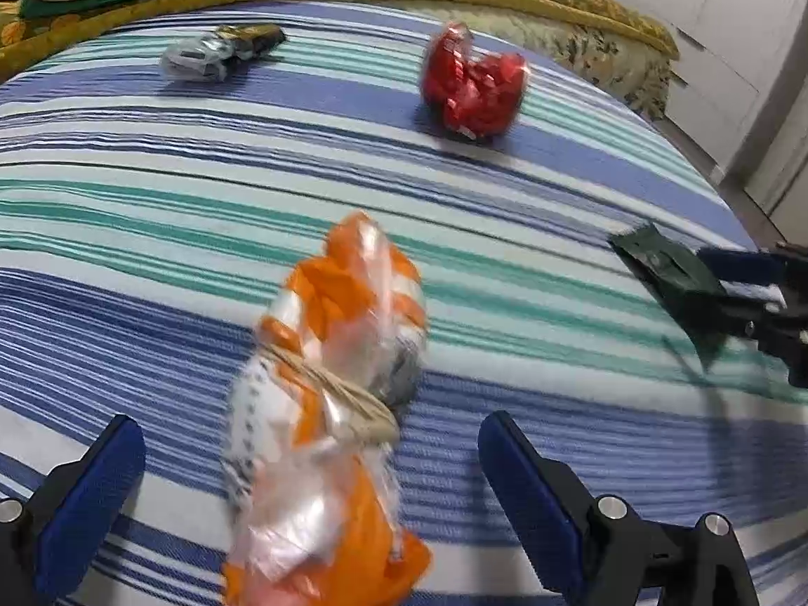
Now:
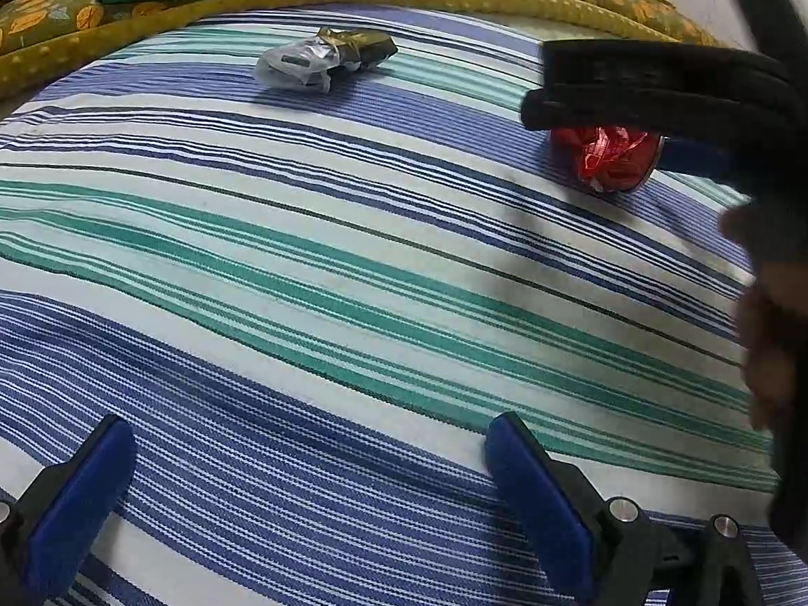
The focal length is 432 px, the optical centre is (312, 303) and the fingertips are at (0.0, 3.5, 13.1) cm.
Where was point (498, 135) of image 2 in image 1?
[374, 100]
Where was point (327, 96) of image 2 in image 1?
[223, 84]
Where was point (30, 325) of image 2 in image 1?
out of view
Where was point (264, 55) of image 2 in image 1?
[166, 53]
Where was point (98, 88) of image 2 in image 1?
[23, 96]
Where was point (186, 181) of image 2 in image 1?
[103, 164]
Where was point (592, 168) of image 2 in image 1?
[458, 116]
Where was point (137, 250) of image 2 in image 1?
[64, 221]
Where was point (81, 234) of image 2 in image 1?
[15, 215]
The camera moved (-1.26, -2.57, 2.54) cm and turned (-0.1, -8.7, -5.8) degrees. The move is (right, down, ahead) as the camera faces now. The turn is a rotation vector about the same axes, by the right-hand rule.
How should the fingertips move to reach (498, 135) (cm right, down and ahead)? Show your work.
Match in image 1: (374, 100)
Lens distortion: too large to triangulate
Depth by eye ≈ 20.6 cm
Right of the camera ≈ 10.1 cm
Down from the camera ≈ -9.2 cm
Offset = (right, down, depth) - fingertips = (10.1, -9.2, 20.6) - (0.0, 3.5, 13.1) = (10.1, -12.7, 7.5) cm
If I closed now, would that point be between the fingertips? no
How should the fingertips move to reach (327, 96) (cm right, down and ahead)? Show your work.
Match in image 1: (223, 84)
Lens distortion: too large to triangulate
Depth by eye ≈ 22.2 cm
Right of the camera ≈ 0.8 cm
Down from the camera ≈ -11.6 cm
Offset = (right, down, depth) - fingertips = (0.8, -11.6, 22.2) - (0.0, 3.5, 13.1) = (0.8, -15.1, 9.1) cm
If I closed now, would that point be between the fingertips? no
